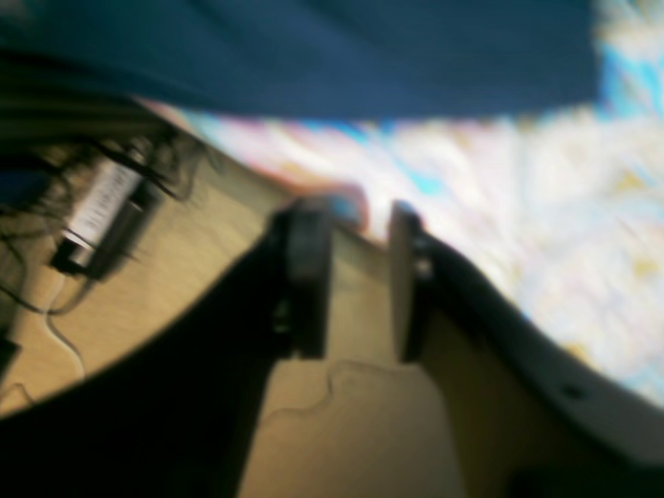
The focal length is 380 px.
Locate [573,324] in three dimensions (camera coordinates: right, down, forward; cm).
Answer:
(10.2, 3.2, 15.4)

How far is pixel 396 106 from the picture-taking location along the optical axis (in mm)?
118

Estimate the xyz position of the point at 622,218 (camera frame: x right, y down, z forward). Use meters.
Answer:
(0.114, -0.012, 0.141)

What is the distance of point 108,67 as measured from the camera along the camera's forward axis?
4.37 inches

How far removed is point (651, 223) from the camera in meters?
0.14

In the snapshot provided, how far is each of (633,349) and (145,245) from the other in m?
0.88

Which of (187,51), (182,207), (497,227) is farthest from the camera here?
(182,207)

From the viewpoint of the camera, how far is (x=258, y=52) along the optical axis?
0.11 metres

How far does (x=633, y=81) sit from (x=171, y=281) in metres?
0.92

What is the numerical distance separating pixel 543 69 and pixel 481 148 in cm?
3.1

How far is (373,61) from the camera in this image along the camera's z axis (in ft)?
0.37

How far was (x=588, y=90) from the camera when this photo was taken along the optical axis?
0.405 feet

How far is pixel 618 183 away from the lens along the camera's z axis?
136 mm

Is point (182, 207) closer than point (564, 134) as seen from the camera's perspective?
No

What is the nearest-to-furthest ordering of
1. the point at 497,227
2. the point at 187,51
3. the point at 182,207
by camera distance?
1. the point at 187,51
2. the point at 497,227
3. the point at 182,207

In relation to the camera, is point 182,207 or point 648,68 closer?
point 648,68

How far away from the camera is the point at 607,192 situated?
136 millimetres

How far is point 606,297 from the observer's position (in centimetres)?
15.2

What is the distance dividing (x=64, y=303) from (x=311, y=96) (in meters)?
0.99

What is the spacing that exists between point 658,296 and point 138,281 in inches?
36.84

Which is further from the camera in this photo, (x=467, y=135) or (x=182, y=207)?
(x=182, y=207)

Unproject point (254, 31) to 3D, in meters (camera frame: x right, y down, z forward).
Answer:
(-0.022, -0.062, 0.108)

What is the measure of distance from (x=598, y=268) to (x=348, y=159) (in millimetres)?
111
